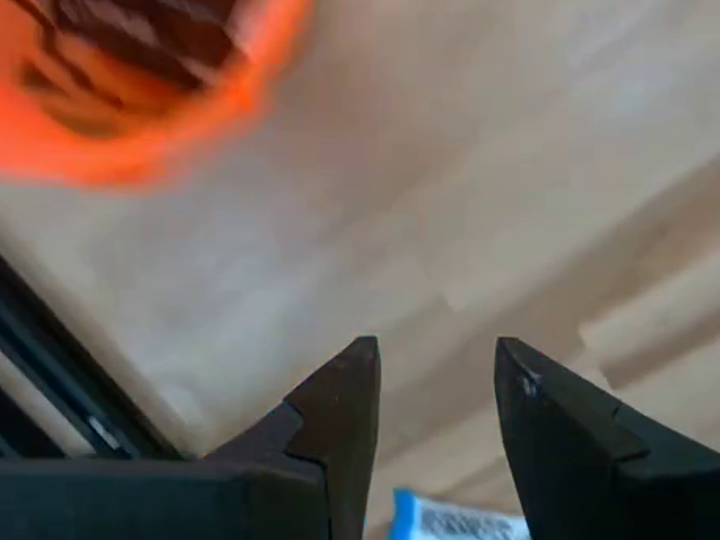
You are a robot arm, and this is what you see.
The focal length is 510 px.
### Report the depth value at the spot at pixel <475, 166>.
~23.6 centimetres

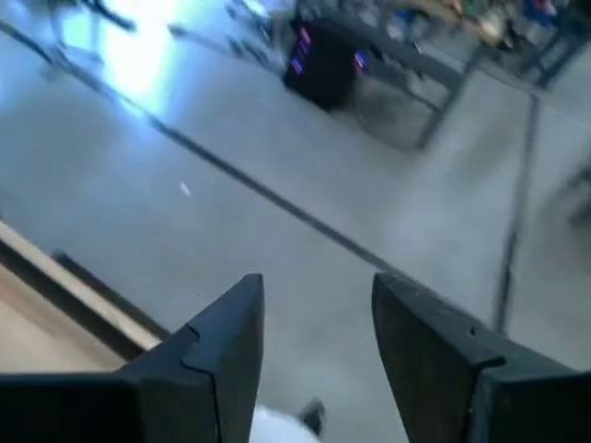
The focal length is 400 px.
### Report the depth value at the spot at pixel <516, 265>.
~231.8 centimetres

